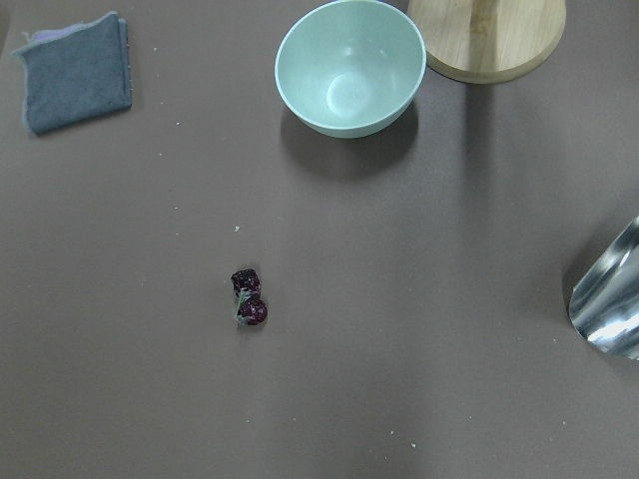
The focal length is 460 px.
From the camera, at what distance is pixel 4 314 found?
46.5cm

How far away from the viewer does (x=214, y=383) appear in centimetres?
41.1

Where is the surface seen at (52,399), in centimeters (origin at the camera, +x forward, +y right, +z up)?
(43.3, -25.2, -15.2)

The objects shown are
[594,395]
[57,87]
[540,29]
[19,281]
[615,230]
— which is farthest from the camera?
[57,87]

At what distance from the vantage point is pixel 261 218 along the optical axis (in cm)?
44.4

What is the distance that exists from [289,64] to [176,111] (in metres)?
0.14

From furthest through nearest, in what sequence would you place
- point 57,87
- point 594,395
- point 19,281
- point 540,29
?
point 57,87, point 19,281, point 540,29, point 594,395

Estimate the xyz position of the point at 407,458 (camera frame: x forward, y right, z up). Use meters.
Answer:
(0.370, 0.070, -0.177)

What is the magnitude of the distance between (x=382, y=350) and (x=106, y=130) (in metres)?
0.37

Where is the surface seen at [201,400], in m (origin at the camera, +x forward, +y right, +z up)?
(0.410, -0.106, -0.144)

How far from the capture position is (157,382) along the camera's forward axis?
420 mm

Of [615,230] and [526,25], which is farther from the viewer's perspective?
[526,25]

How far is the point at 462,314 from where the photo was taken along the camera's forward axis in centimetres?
39.1

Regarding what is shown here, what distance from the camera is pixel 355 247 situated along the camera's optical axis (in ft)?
1.38

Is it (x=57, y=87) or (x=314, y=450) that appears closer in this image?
(x=314, y=450)

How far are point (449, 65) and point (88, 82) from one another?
1.269 ft

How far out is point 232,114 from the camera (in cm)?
48.0

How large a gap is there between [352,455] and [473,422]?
0.331 ft

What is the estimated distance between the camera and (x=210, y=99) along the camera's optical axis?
48.9cm

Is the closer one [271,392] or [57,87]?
[271,392]

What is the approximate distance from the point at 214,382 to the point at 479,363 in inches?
9.02

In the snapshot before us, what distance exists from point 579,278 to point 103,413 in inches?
17.08

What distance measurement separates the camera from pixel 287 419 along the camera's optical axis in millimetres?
393
